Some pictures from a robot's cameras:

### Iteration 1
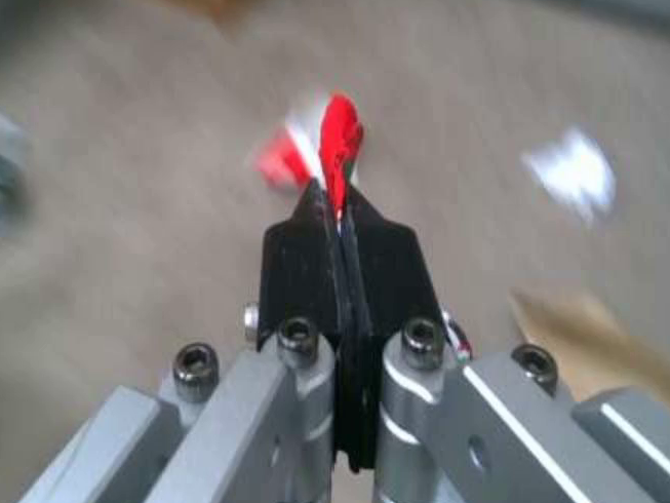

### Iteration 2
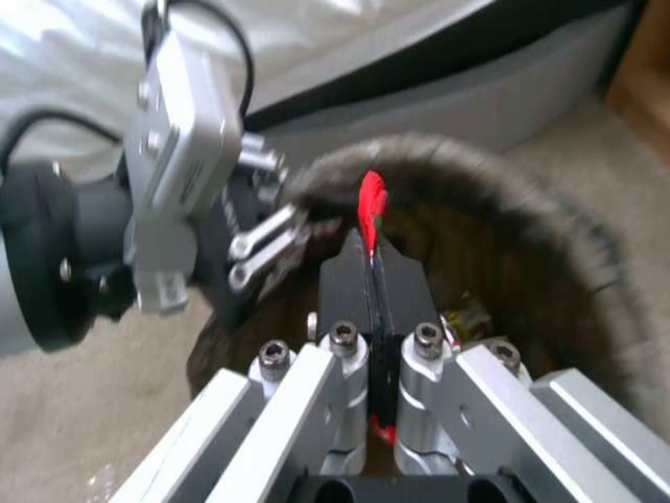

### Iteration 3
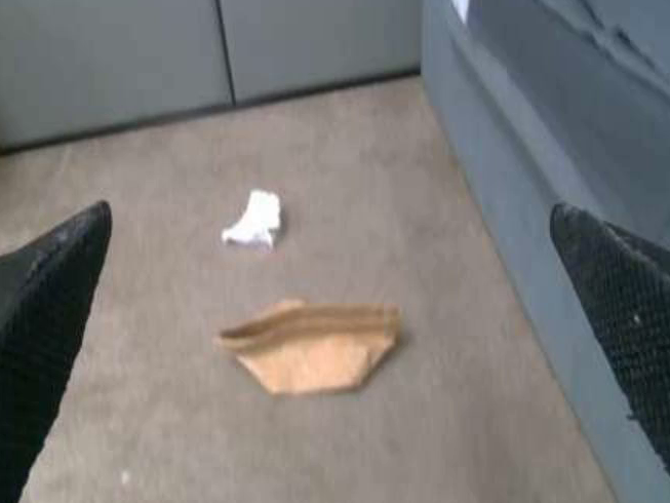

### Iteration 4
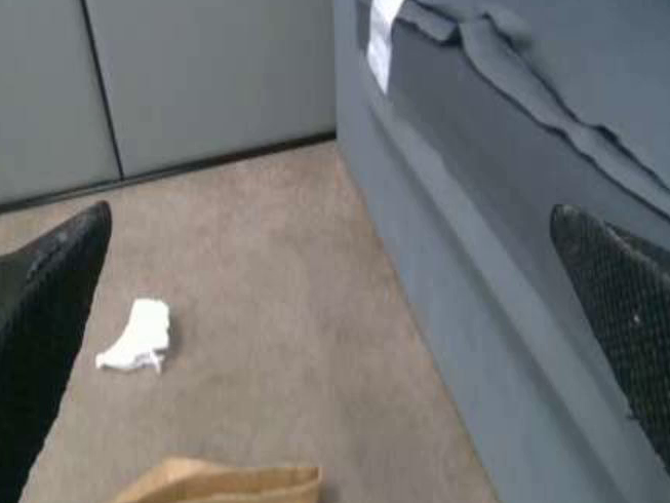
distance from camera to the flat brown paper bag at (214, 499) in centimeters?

46.4

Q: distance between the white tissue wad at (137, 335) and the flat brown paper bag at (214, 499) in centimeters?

24.3

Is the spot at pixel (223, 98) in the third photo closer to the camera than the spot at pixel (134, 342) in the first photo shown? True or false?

False.

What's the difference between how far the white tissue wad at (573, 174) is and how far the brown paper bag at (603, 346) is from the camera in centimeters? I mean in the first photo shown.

14.0

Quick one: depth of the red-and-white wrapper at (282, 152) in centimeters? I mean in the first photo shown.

68.0

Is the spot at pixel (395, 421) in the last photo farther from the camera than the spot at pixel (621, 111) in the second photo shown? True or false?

False.

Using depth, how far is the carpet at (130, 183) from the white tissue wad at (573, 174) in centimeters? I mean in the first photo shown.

61.4

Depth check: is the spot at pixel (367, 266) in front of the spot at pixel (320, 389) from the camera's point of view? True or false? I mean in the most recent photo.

False.

